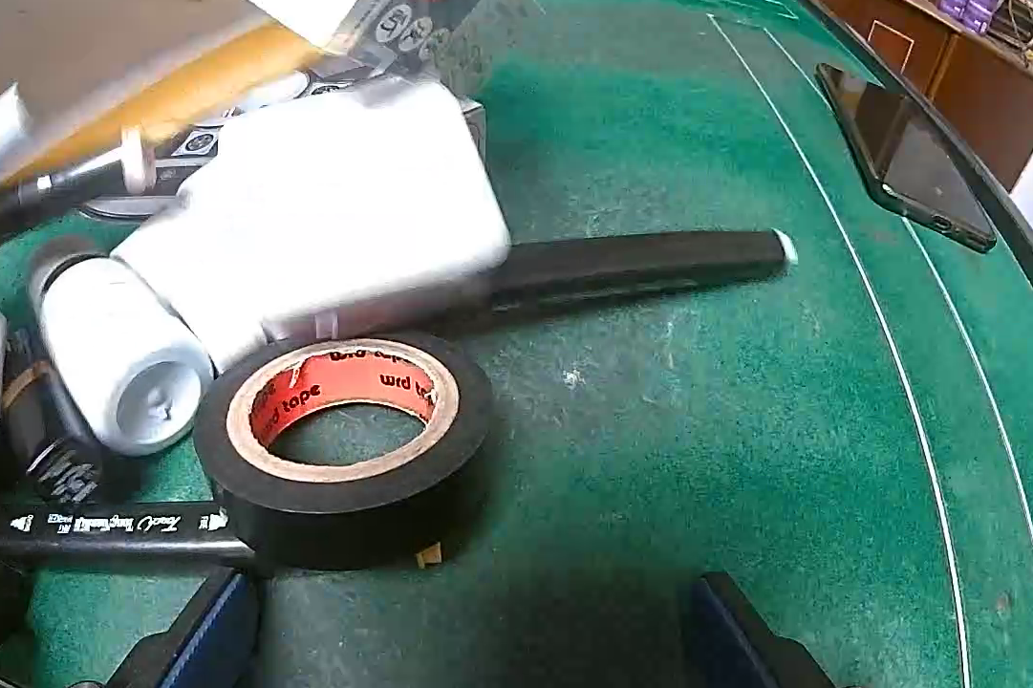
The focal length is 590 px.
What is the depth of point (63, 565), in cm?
11.6
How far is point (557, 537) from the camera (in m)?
0.140
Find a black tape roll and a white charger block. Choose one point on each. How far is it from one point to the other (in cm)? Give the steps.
Black tape roll: at (383, 508), depth ~ 10.9 cm
White charger block: at (341, 215), depth ~ 13.6 cm
Offset across the image ~ 6.9 cm
Depth offset = 13.6 - 10.9 = 2.7 cm
Straight-line distance = sqrt(offset across the image**2 + depth offset**2) = sqrt(6.9**2 + 2.7**2) = 7.4 cm
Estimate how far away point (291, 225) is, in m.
0.137
